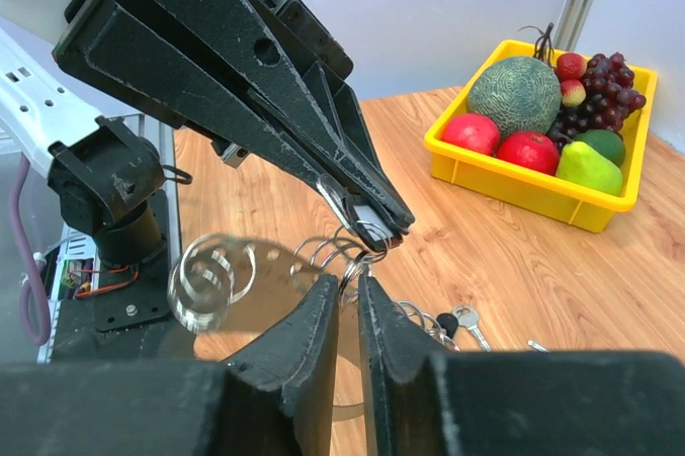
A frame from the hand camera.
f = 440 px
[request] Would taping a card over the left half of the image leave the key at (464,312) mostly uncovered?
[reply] yes
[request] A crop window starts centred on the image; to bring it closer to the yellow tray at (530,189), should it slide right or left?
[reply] right
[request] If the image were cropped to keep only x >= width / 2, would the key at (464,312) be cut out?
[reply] no
